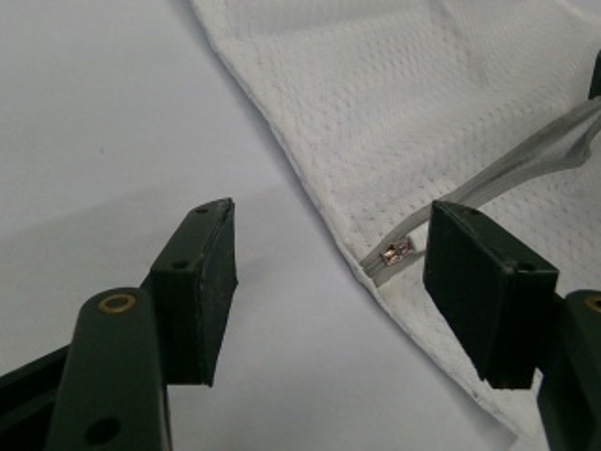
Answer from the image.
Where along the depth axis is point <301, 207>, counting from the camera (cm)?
16.0 centimetres

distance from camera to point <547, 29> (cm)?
27.3 centimetres

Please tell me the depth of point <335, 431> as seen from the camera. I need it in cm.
13.2 centimetres

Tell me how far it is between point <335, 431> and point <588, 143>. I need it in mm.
223 millimetres

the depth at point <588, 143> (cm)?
24.1 centimetres

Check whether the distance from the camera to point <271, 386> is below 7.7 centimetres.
No

